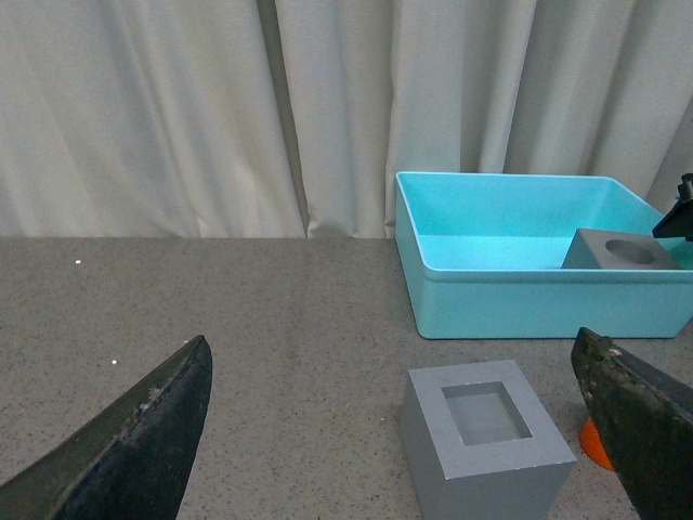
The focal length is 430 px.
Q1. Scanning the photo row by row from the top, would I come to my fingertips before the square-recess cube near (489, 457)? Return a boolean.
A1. True.

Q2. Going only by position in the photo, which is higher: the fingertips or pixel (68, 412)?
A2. The fingertips.

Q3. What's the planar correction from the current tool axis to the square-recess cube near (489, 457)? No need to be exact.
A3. 8 cm to the right / 18 cm down.

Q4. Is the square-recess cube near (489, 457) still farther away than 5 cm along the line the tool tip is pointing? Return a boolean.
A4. True

